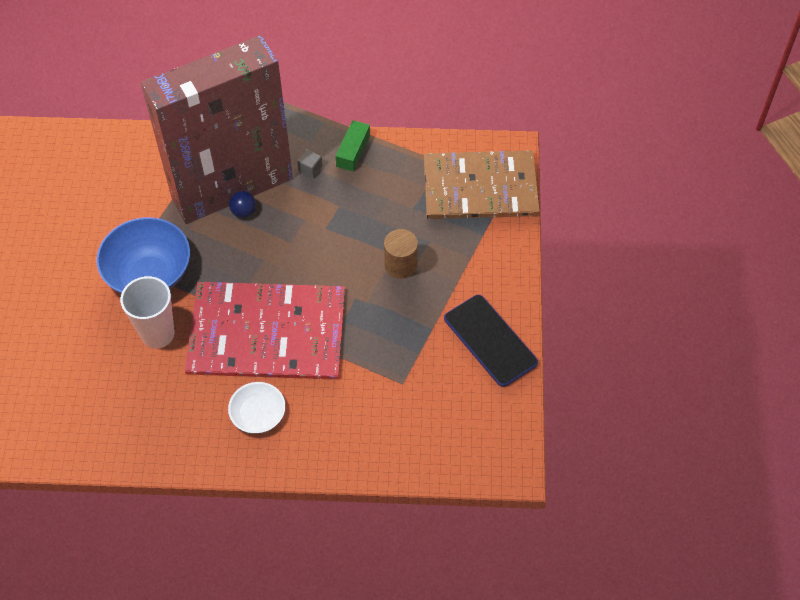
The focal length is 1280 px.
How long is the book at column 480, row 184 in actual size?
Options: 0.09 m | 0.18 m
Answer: 0.18 m
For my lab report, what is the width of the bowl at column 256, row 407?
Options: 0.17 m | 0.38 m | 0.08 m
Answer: 0.08 m
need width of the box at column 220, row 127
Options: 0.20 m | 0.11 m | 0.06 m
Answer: 0.20 m
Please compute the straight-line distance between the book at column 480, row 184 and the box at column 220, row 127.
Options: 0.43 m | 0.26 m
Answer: 0.43 m
